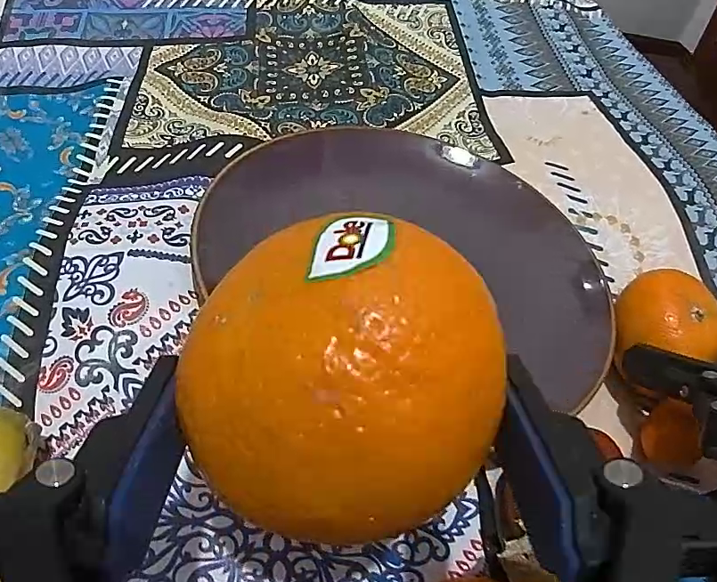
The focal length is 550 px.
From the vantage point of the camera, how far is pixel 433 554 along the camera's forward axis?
0.172 meters

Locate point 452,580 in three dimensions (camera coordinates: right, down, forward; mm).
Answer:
(30, 92, 153)

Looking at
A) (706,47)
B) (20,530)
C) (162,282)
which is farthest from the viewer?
(706,47)

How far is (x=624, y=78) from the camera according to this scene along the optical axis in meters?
0.392

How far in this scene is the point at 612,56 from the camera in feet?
1.354

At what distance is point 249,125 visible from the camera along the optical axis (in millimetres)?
295

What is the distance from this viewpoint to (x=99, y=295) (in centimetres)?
20.1

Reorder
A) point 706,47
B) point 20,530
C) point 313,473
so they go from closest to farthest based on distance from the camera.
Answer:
1. point 20,530
2. point 313,473
3. point 706,47

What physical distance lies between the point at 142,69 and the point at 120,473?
0.325 metres

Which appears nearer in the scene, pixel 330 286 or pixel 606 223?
pixel 330 286

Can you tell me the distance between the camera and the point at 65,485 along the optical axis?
0.070 metres

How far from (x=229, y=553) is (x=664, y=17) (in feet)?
7.569

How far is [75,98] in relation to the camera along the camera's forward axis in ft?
1.006

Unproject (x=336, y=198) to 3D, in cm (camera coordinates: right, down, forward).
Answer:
(-1.1, -4.5, 26.6)

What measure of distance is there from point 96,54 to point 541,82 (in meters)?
0.332

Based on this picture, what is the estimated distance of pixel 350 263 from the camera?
0.312 feet

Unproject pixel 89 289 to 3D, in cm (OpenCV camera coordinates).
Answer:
(-10.8, 0.2, 20.3)

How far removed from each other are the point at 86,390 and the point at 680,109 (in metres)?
0.428

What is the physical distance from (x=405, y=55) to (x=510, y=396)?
1.083 feet

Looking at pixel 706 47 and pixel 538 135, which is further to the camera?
pixel 706 47

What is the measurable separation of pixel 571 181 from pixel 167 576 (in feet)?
0.949

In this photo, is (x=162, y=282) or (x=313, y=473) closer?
(x=313, y=473)

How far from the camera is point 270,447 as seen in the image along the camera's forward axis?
8.6cm
